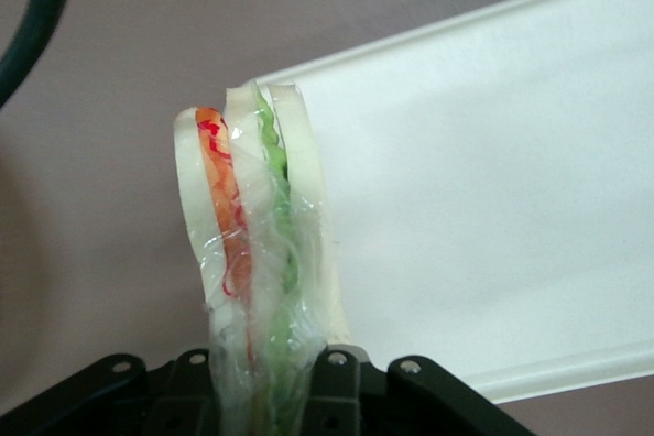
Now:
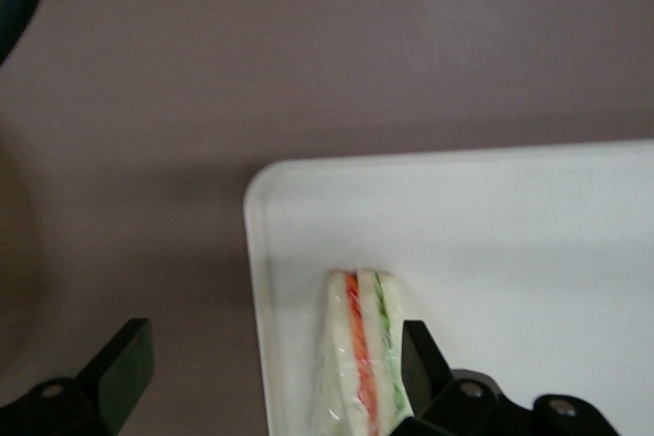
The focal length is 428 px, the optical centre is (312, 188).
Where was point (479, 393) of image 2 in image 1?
on the gripper
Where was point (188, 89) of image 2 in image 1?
[148, 40]
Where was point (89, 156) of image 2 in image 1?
[66, 132]
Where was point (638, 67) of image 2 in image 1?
out of view
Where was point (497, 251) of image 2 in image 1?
[492, 132]
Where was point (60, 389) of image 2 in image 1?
on the gripper
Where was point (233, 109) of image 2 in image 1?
[196, 49]
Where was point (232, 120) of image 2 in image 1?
[197, 60]
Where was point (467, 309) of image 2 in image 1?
[477, 202]
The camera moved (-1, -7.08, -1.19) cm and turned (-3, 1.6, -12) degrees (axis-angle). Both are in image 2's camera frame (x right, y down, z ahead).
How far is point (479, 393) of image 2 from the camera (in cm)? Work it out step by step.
Same point in image 1: it moves with the camera, so can't triangulate
Depth ≈ 10.2 cm
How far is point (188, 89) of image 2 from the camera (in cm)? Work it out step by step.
Same point in image 1: (148, 40)
Lens distortion: small
With the camera's turn undone = (148, 40) rotated by (3, -1.6, 12) degrees = (168, -21)
Shift in y = -21 - 89 = -110 px
Pixels from centre = -21 - 188 = -209 px
Depth = (focal length × move down - pixels from centre × move ahead) / shift = (428 × (-7.08) - (-209) × (-1.19)) / (-110) = (-3030.24 - 248.71) / (-110) = -3278.95 / (-110) = 29.8 cm
